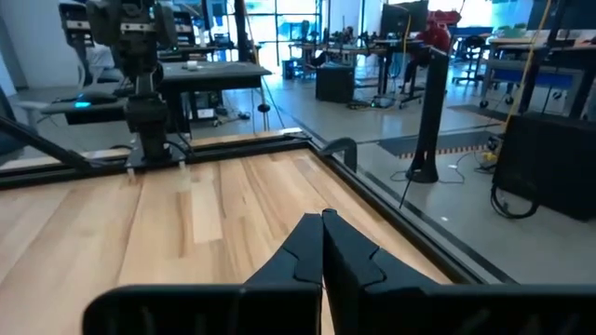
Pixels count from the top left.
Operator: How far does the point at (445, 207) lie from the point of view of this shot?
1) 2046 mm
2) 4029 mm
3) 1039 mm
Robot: 1
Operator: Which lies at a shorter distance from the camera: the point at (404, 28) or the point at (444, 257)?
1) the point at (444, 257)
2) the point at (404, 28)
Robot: 1
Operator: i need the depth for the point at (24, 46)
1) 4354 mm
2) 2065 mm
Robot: 1
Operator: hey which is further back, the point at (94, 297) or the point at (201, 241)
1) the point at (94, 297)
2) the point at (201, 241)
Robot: 2
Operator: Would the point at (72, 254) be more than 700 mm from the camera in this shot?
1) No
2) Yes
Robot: 1
